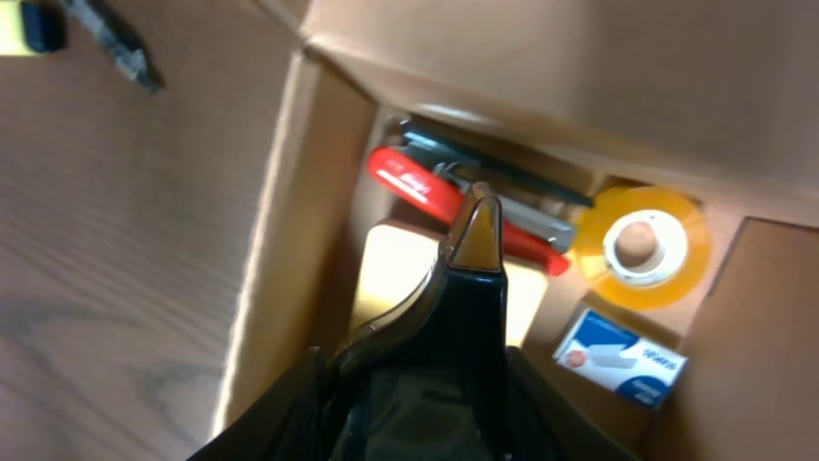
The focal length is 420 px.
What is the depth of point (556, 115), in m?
0.103
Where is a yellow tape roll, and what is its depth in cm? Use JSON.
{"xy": [644, 287], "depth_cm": 18.7}
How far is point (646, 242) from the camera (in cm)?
18.9
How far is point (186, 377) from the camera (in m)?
0.240
